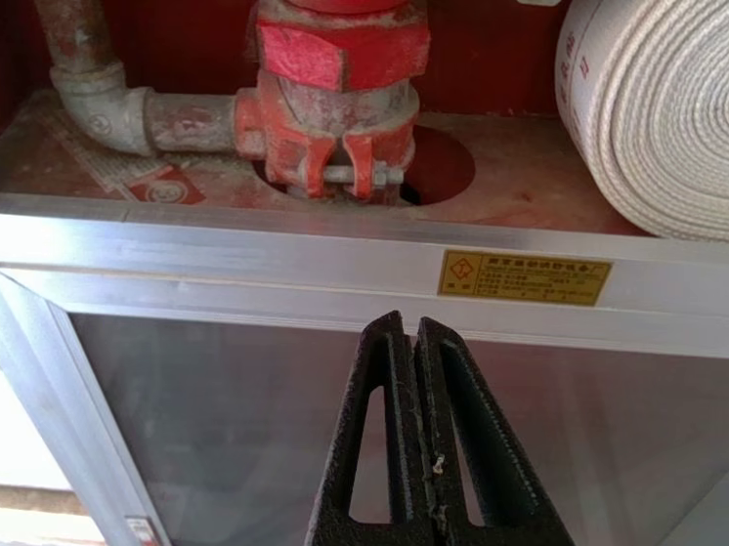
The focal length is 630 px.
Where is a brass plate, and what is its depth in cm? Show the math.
Position in the image: (523, 276)
Endpoints: (441, 272), (604, 284)
Size in the image = sqrt((604 - 441)**2 + (284 - 272)**2) = 163 px
True size ~ 9.3 cm
Depth = focal length * true size / size in the image = 630 * 9.3 / 163 = 35.9 cm
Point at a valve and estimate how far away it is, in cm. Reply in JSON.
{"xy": [339, 60], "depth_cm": 32.0}
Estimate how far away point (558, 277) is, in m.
0.358
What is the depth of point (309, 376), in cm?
44.7
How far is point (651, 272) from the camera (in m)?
0.352
